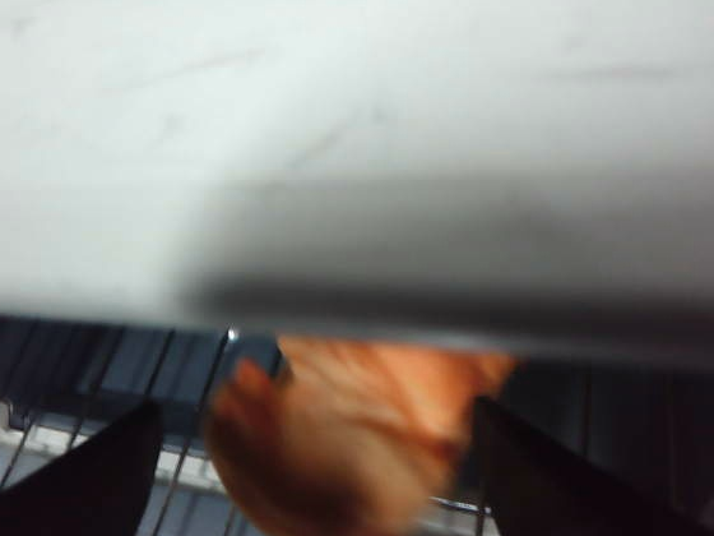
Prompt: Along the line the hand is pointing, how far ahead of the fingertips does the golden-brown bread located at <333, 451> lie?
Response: Around 0.005 m to go.

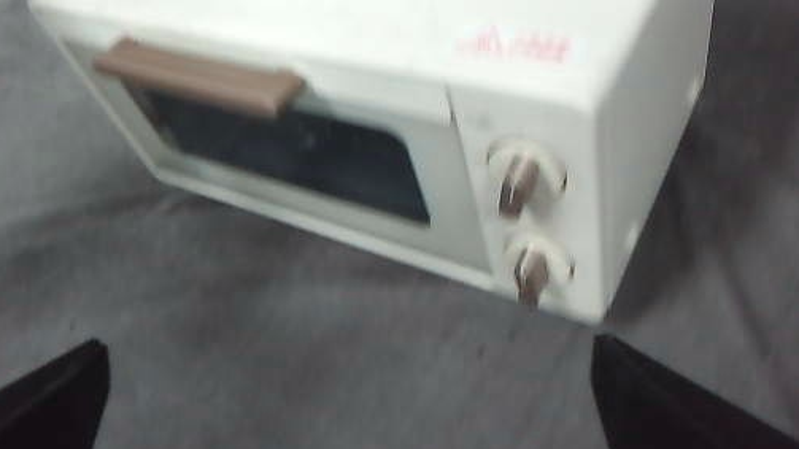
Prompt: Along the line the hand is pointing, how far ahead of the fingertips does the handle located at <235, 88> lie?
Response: Around 0.250 m to go.

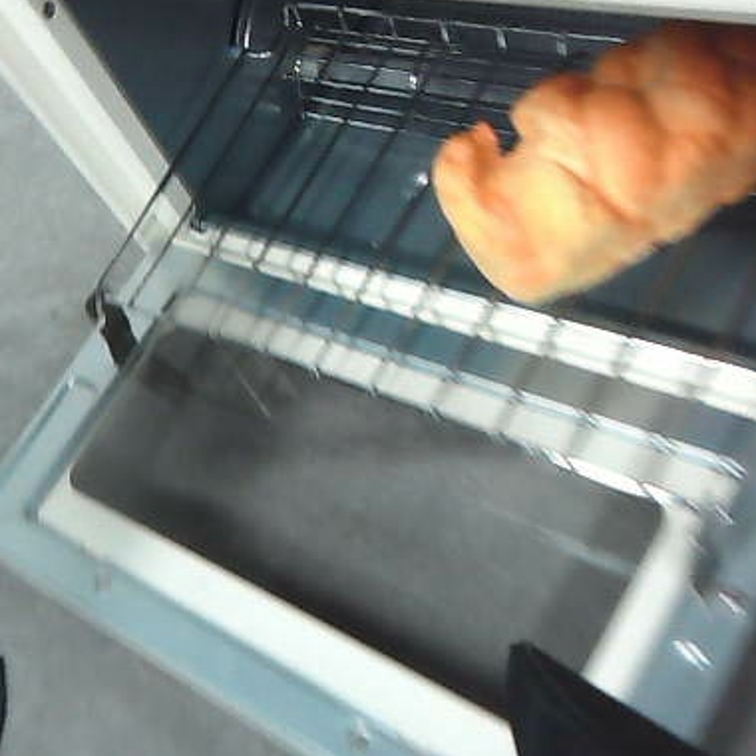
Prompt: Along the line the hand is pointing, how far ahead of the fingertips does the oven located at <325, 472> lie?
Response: Around 0.248 m to go.

